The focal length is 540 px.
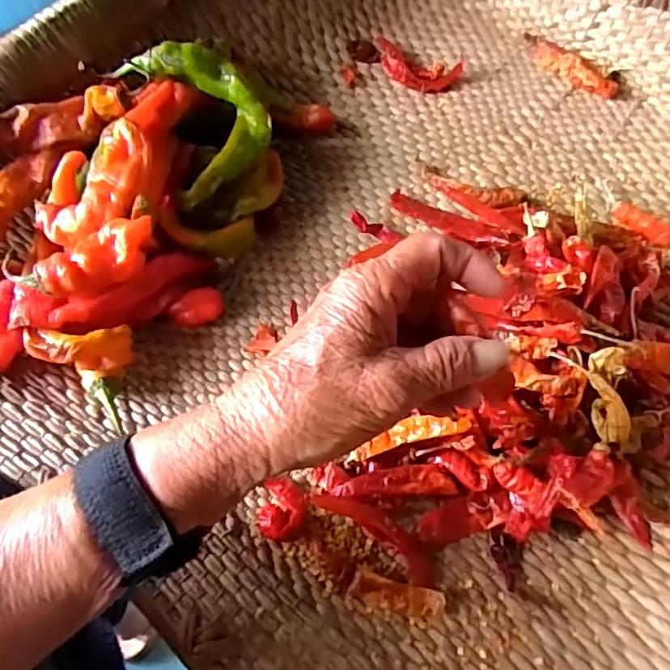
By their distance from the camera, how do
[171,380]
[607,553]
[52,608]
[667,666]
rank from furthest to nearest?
[171,380] → [607,553] → [667,666] → [52,608]

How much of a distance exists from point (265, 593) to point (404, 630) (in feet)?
0.259

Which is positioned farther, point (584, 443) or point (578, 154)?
point (578, 154)

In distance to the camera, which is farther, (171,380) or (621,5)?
(621,5)

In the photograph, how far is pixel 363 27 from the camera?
1.655 ft

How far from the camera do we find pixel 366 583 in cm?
30.0

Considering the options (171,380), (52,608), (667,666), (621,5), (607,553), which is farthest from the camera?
(621,5)

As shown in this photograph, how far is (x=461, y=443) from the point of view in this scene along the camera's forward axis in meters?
0.315

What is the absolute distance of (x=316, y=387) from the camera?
0.199 m

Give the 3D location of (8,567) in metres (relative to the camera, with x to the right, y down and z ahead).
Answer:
(-0.113, 0.081, 0.187)

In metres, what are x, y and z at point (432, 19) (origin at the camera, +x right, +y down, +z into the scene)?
(0.094, -0.303, 0.517)

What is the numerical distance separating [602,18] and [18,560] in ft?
1.801

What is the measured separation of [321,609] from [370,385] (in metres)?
0.165

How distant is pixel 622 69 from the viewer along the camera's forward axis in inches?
18.61

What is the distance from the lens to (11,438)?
0.316 metres

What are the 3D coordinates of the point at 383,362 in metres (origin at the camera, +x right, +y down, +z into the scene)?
(0.019, 0.011, 0.206)

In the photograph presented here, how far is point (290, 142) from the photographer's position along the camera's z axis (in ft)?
1.492

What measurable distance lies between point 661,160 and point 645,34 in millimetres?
102

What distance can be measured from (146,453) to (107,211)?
7.34 inches

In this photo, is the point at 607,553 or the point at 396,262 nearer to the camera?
the point at 396,262

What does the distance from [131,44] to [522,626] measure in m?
0.467

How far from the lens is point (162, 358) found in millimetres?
367

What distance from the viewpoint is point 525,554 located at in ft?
1.036
